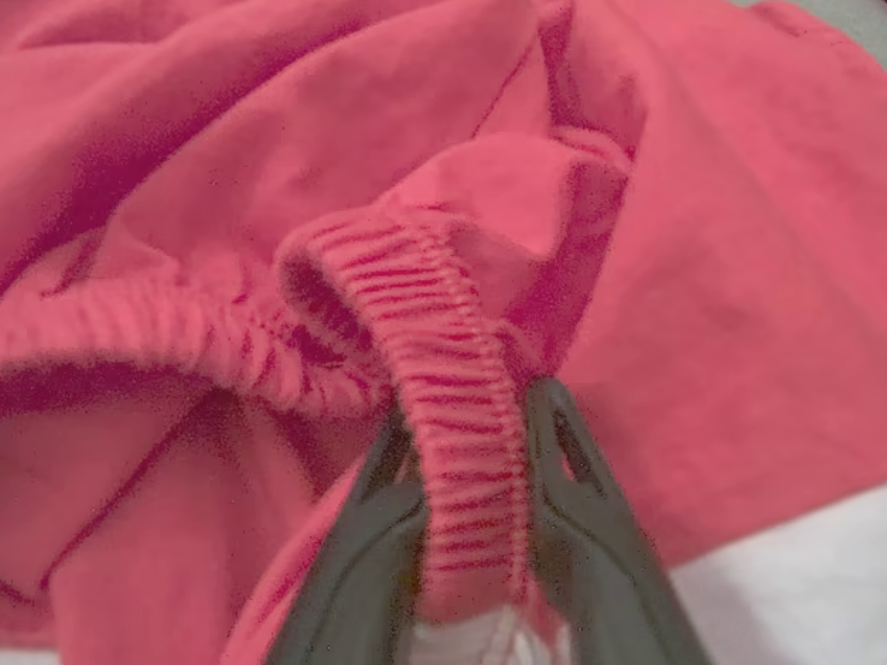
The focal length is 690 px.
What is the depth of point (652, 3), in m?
0.14
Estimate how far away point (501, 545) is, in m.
0.09
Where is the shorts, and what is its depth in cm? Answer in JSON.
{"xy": [140, 115], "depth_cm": 11.4}
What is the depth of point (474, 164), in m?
0.11
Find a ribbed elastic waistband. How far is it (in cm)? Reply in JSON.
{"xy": [451, 428], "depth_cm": 8.6}
